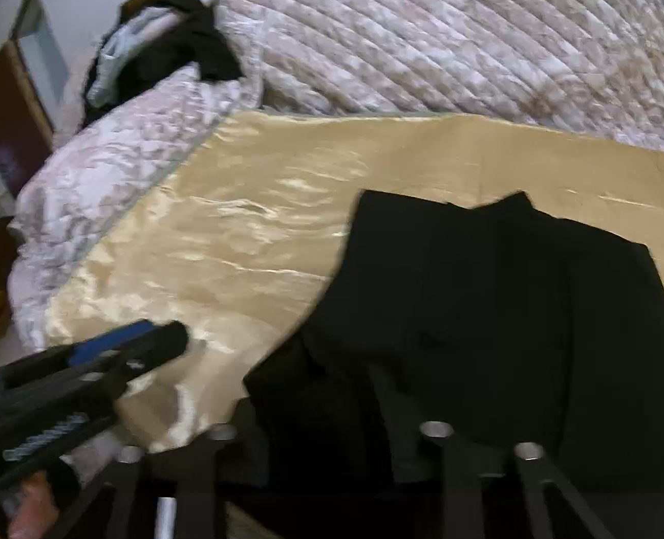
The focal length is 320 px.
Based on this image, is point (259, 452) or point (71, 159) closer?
point (259, 452)

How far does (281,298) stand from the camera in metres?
0.20

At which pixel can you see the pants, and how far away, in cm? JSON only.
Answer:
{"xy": [504, 307], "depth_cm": 13.7}

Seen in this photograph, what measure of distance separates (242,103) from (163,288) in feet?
1.35

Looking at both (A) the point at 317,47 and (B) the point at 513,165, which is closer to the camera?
(B) the point at 513,165

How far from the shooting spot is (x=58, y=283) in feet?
1.06

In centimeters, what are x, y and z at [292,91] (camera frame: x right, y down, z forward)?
(-6.6, -30.9, 48.0)

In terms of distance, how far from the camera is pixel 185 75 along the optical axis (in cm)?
42.7

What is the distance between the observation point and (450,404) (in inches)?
4.43

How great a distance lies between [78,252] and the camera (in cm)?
32.2

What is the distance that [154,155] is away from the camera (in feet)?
1.24

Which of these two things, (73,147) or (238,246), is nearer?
(238,246)

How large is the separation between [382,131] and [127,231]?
1.150ft

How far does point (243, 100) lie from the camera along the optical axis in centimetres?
50.1

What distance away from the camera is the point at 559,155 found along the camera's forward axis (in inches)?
9.99

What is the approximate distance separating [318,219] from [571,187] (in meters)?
0.23

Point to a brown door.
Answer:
[7, 118]

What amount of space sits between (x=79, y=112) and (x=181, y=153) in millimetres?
447

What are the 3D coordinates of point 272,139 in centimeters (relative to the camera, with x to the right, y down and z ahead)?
(-8.5, -19.0, 42.6)
